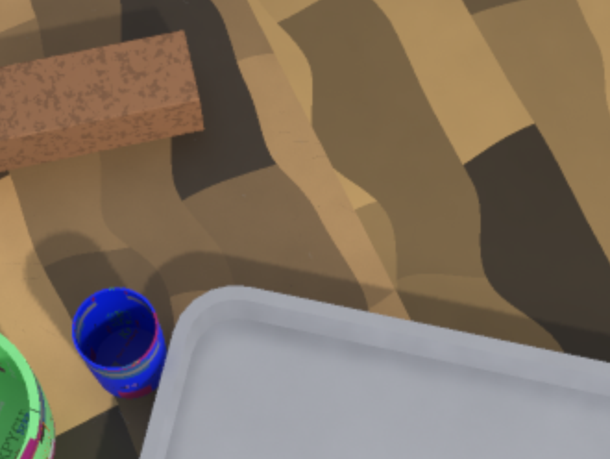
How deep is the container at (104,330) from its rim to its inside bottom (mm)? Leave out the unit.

50

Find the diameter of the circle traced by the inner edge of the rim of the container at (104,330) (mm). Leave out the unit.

34

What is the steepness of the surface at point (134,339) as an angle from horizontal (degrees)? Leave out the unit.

1

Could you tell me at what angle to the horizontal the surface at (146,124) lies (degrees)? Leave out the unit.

90

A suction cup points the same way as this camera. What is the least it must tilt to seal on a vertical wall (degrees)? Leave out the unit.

68

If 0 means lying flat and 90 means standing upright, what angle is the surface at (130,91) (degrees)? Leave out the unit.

0

